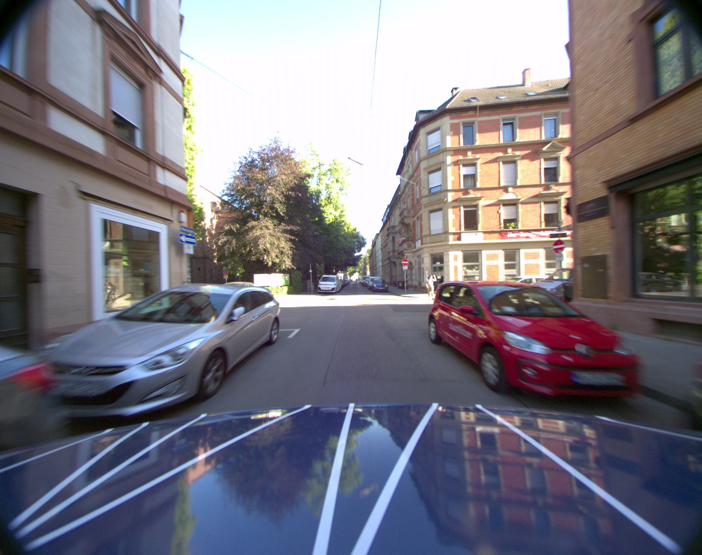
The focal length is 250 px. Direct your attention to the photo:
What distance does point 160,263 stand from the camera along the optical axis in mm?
7288

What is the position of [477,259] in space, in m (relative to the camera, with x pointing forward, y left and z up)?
(23.57, -11.91, 1.96)

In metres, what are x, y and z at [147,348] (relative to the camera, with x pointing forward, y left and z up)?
(3.03, 2.52, -0.84)

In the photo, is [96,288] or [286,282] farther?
[286,282]

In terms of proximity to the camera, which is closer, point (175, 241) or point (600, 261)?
point (600, 261)

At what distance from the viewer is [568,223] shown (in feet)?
24.3

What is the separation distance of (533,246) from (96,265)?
2470 cm

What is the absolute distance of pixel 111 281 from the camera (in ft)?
21.9

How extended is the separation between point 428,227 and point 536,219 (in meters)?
8.18

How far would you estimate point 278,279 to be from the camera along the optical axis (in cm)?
2302

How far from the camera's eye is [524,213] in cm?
1963

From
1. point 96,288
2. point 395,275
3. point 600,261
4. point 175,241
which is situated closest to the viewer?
point 96,288

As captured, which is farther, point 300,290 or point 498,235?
point 300,290

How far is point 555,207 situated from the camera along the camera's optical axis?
19.6 m

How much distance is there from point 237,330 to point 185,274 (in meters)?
5.19

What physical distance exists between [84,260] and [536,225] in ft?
82.4

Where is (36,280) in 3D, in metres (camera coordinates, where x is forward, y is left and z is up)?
(4.42, 5.67, 0.00)

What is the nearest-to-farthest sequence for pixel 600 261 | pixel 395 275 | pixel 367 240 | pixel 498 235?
pixel 600 261, pixel 498 235, pixel 395 275, pixel 367 240

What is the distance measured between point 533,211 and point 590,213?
52.4 feet

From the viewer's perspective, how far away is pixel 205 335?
3481mm

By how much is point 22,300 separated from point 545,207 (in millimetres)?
26873

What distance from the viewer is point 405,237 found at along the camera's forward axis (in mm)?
30708

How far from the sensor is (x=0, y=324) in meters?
4.24
